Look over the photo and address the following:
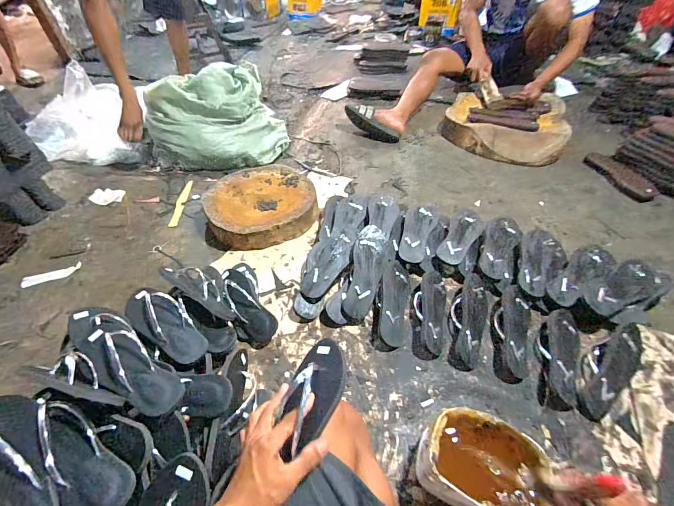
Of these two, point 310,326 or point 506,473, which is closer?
point 506,473

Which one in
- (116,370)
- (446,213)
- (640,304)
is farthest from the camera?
(446,213)

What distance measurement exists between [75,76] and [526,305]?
6.224 feet

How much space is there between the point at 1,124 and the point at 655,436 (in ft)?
6.288

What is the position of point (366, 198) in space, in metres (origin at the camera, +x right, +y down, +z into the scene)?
(0.091, -0.173, 1.063)

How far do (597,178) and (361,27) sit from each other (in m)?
1.863

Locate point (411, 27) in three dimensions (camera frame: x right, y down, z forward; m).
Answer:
(0.473, -1.431, 2.126)

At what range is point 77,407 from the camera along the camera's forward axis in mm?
503

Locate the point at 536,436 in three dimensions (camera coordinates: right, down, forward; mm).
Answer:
(410, 378, 706)

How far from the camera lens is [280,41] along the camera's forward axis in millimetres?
2280

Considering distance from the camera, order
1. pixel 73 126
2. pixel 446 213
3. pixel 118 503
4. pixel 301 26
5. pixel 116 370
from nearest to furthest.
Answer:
pixel 118 503
pixel 116 370
pixel 446 213
pixel 73 126
pixel 301 26

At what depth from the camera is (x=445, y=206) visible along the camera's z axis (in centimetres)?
114.0

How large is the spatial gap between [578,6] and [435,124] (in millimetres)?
609

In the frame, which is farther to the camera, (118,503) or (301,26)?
(301,26)

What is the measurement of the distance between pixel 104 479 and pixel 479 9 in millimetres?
2010

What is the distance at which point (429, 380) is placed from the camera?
0.762 m

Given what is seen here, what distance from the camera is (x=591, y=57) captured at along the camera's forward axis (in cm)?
168.6

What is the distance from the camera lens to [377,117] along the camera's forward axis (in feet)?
4.625

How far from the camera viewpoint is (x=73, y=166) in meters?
1.366

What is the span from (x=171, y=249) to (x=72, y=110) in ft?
3.280

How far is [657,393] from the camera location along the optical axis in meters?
0.739

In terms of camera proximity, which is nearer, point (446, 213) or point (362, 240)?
point (362, 240)

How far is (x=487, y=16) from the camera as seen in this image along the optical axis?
1428 millimetres
